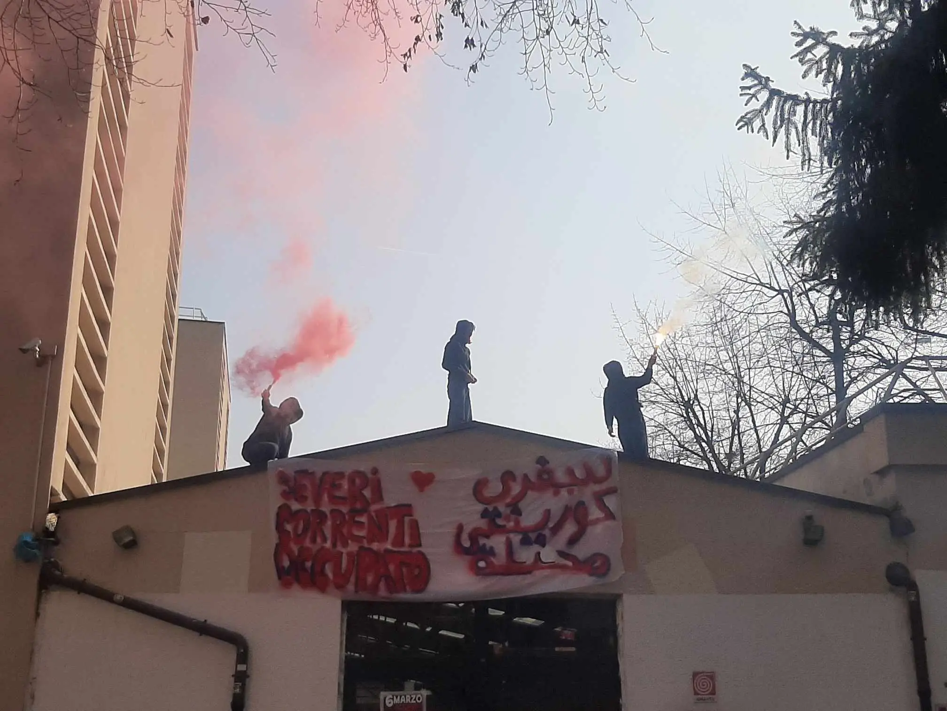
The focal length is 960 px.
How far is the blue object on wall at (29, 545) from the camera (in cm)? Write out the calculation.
Endpoints: (27, 532), (27, 563)
Real size ≈ 27.9 cm
Size in pixels = 563 - 532 = 31 px
Distance from the camera = focal length · real size / size in pixels = 960 · 27.9 / 31 = 864.0 cm
